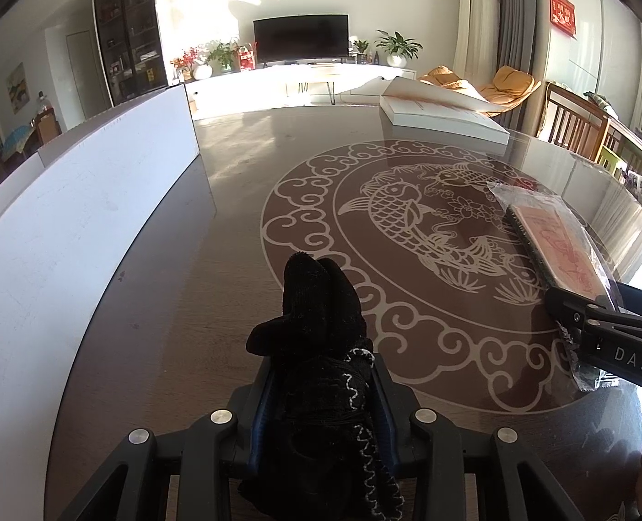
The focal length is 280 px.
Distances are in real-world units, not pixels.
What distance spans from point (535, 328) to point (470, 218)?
108mm

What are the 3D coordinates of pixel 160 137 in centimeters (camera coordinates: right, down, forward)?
(-15.8, -12.9, 23.2)

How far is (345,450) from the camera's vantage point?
0.070m

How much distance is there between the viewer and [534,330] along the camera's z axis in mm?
134

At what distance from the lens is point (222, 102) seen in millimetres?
2451

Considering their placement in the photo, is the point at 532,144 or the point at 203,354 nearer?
the point at 203,354

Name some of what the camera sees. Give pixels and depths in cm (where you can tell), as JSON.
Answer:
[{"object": "white board", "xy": [73, 231]}, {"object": "black glove", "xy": [321, 341], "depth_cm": 9.1}, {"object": "table", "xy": [215, 268], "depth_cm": 17.8}]

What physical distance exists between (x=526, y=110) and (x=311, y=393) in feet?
9.353

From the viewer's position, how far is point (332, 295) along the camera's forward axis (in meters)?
0.104

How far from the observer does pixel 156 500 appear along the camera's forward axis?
0.041 m

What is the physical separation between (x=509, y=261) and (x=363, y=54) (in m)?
2.991

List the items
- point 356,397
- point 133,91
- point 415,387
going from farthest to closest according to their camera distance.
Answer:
point 133,91
point 415,387
point 356,397

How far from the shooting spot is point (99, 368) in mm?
123

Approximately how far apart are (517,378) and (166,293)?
0.710ft

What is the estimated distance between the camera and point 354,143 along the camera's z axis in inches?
12.70

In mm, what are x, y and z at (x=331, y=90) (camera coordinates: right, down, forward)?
(109, -1664, 2383)

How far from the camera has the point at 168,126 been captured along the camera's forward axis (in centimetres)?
24.3

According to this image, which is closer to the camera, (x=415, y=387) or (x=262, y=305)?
(x=415, y=387)
